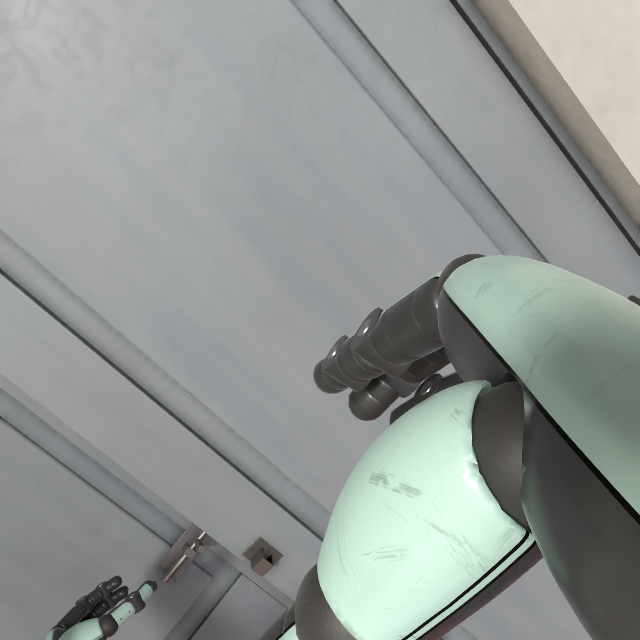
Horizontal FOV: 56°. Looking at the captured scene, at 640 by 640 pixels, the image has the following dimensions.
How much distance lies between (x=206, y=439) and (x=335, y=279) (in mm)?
239

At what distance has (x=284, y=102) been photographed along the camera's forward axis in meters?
0.605

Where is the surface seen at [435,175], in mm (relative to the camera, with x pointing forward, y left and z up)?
(646, -124, 155)

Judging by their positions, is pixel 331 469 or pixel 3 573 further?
pixel 3 573

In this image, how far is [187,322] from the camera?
653 mm

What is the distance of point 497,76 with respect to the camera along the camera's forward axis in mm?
623

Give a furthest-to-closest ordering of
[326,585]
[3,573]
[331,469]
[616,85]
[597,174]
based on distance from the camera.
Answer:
1. [3,573]
2. [331,469]
3. [597,174]
4. [616,85]
5. [326,585]

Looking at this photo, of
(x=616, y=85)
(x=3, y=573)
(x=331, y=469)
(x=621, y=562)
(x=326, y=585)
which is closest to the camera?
(x=621, y=562)

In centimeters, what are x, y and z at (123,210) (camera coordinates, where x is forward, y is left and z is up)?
(61.2, 19.9, 11.1)

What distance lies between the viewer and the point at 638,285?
0.712m

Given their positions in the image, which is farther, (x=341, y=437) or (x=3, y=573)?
(x=3, y=573)

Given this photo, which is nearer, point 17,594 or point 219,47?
point 219,47

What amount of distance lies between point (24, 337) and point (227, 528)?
319 millimetres

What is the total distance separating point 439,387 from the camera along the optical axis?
205mm

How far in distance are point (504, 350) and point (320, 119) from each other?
0.560m

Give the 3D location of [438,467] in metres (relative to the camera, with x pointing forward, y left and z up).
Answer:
(0.087, -0.017, -0.021)

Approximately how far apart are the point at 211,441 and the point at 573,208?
488mm

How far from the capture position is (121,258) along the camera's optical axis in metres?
0.625

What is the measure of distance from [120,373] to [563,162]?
533 millimetres

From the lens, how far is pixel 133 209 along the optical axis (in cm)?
61.3

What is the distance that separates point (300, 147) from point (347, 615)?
0.568 m

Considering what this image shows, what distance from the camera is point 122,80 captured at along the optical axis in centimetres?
57.9

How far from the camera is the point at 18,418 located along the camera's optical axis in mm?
831
